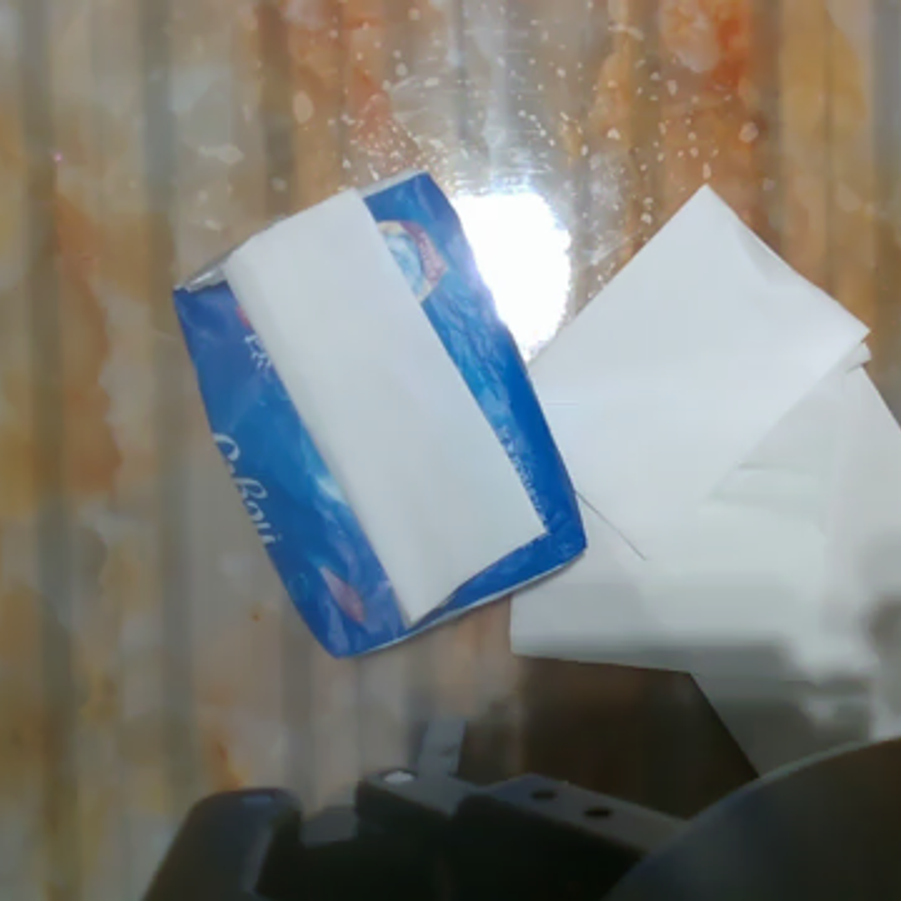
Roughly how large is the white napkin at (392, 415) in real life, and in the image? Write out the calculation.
True size ≈ 13.0 cm
Endpoints: (289, 219), (474, 572)
Apparent size = √((474 − 289)² + (572 − 219)²) = 399 px
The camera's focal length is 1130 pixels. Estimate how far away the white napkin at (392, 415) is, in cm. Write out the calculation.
Depth = focal length × true size ÷ apparent size = 1130 × 13.0 ÷ 399 = 36.8 cm
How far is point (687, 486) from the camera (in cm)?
42.2
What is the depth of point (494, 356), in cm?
38.6
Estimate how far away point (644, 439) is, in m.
0.422
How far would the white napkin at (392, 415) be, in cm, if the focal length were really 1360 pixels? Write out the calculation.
Depth = focal length × true size ÷ apparent size = 1360 × 13.0 ÷ 399 = 44.3 cm
